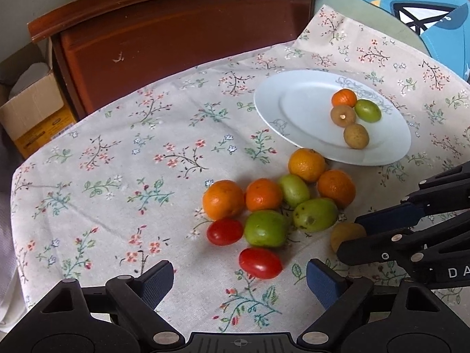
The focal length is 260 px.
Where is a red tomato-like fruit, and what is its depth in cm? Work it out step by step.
Location: (260, 263)
Edge pixels: (240, 253), (280, 272)
Apparent size = √((280 − 240)² + (272 − 253)²) = 44 px
Physical size ≈ 3.0 cm
Depth = focal length × physical size / apparent size = 260 × 3.0 / 44 = 17.7 cm
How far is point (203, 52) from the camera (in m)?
0.33
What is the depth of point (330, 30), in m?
0.37
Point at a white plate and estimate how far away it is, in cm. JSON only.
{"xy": [292, 102], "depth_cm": 30.2}
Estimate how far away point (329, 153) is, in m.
0.23
